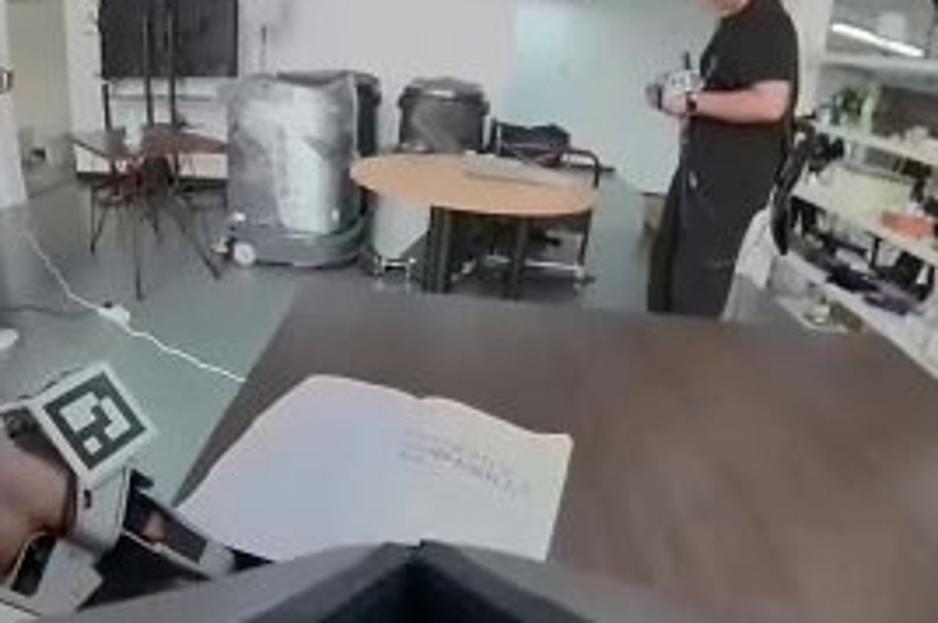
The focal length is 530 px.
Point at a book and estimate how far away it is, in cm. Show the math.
Pixel: (411, 456)
Endpoints: (211, 467), (568, 467)
Size in pixels = 568 - 211 = 357 px
True size ≈ 36.4 cm
Depth = focal length · true size / size in pixels = 530 · 36.4 / 357 = 54.0 cm
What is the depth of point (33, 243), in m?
3.08
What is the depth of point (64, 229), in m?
3.34
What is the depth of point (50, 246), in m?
3.02
